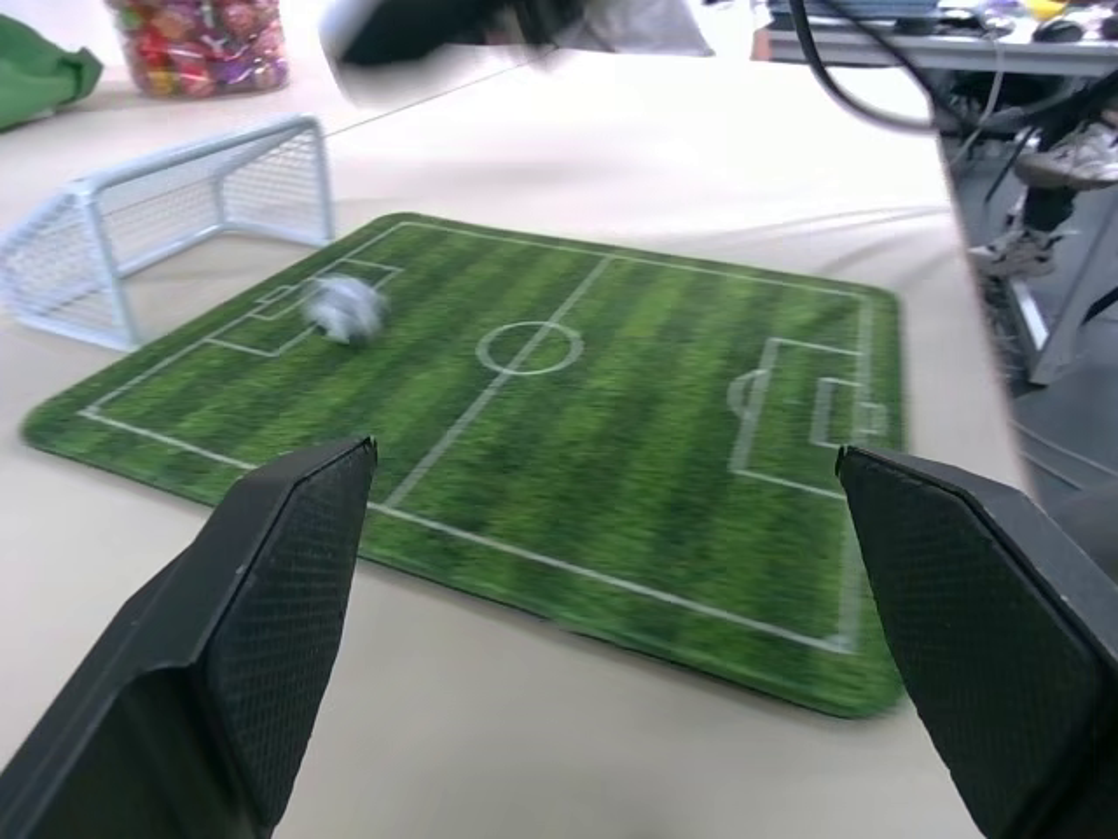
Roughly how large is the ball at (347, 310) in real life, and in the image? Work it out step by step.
True span ≈ 2.5 cm
Edges: (312, 295), (381, 325)
Span in pixels = √((381 − 312)² + (325 − 295)²) = 75 px
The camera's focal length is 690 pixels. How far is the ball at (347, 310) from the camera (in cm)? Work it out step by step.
Depth = focal length × true span ÷ span in pixels = 690 × 2.5 ÷ 75 = 23.0 cm
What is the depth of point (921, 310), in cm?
26.5
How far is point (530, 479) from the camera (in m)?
0.181
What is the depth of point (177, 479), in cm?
18.0
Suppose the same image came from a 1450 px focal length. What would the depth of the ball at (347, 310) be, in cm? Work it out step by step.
Depth = focal length × true span ÷ span in pixels = 1450 × 2.5 ÷ 75 = 48.3 cm
